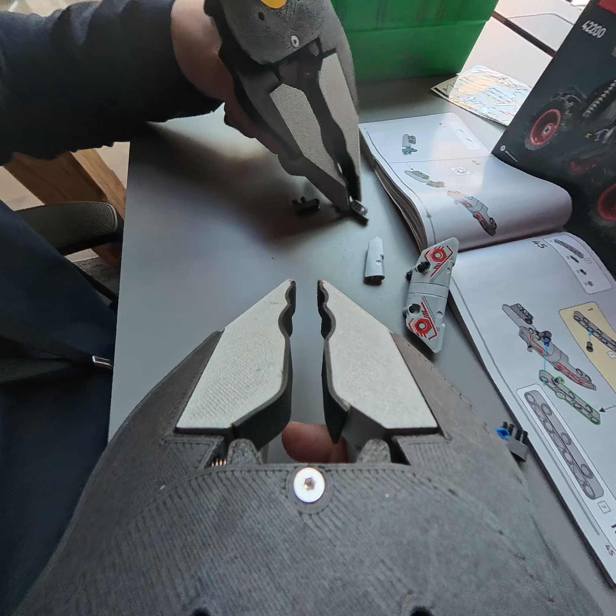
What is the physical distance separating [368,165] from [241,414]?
0.899 ft

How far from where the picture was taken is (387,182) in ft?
0.788

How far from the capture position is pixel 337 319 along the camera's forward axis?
103 millimetres

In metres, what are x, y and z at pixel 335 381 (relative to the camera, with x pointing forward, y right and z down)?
(0.076, 0.008, 0.022)

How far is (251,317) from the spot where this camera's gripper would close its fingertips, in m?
0.057

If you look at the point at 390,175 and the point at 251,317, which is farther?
the point at 390,175

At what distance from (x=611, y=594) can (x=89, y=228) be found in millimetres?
545

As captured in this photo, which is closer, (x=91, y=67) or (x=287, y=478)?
(x=287, y=478)

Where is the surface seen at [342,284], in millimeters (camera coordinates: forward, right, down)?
(198, 27, -18)

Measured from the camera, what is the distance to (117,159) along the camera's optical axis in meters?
1.416

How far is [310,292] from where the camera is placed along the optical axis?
7.67 inches

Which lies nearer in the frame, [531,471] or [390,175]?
[531,471]

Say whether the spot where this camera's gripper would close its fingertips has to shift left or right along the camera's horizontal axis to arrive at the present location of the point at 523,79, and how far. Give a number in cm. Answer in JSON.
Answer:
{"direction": "right", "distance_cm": 28.7}

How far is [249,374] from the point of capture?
3.08 inches

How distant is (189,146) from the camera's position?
27.5cm

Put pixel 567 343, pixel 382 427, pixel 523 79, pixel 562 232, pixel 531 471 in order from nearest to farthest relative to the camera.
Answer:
pixel 382 427 < pixel 531 471 < pixel 567 343 < pixel 562 232 < pixel 523 79

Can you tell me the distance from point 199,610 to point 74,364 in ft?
0.731

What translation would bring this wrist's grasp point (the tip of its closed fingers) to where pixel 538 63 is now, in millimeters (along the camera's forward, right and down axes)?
(211, 326, -330)

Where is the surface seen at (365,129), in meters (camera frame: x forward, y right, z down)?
(0.282, 0.062, -0.195)

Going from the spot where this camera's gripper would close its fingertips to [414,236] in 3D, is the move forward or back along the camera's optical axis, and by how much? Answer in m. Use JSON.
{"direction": "forward", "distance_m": 0.068}

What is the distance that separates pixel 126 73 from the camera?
0.723ft

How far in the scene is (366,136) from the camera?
272 millimetres

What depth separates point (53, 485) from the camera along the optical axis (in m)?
0.162

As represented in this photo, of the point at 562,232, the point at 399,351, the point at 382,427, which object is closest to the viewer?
the point at 382,427

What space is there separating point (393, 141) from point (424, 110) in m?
0.086

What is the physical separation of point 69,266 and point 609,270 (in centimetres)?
46.3

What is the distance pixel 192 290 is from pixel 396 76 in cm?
38.0
